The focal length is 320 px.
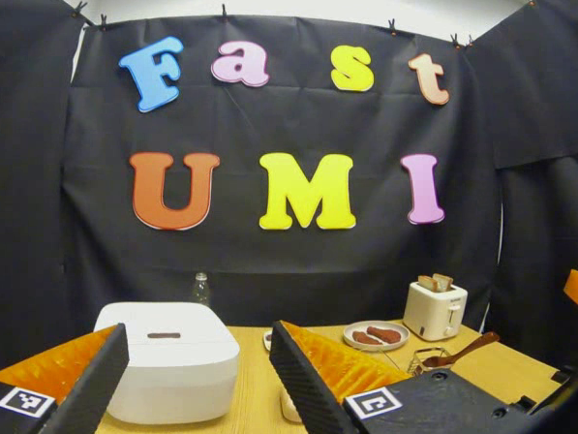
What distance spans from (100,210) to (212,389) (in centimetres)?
91.0

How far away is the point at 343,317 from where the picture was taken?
1069mm

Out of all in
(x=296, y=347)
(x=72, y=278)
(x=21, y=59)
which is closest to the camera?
(x=296, y=347)

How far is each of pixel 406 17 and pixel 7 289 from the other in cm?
230.8

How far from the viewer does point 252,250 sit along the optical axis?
106.6 centimetres

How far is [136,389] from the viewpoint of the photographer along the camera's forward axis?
0.325 m

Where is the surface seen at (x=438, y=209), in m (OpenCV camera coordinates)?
(0.608, -0.020, 1.145)

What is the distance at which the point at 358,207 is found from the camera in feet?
3.685

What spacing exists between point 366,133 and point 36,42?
134.0 centimetres

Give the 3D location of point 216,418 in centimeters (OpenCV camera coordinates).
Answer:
(-9.4, 40.3, 42.1)

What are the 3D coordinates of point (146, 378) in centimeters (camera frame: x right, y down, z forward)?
(-17.0, 25.1, 32.8)

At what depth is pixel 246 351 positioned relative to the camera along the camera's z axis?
745 mm

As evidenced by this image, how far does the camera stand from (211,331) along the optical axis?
1.541 feet

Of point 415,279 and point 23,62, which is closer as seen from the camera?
point 23,62

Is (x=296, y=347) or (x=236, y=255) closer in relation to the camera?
(x=296, y=347)

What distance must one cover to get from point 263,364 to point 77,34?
156.6 cm

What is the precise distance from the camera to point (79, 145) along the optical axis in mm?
964

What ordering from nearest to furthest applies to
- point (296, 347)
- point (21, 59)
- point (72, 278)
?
point (296, 347)
point (21, 59)
point (72, 278)

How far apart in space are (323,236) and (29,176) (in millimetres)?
1065

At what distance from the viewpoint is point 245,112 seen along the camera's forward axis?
3.585 ft

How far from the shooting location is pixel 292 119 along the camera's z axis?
1114mm

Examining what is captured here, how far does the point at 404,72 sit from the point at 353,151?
52.1 centimetres

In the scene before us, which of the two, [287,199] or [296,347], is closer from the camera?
[296,347]
